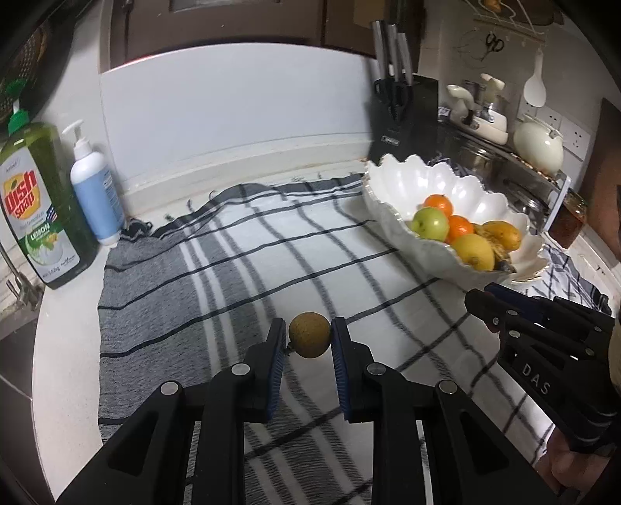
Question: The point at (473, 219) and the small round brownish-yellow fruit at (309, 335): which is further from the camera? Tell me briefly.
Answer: I think the point at (473, 219).

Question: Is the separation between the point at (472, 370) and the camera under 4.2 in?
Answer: No.

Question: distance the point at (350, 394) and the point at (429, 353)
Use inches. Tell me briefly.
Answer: Estimated: 5.9 in.

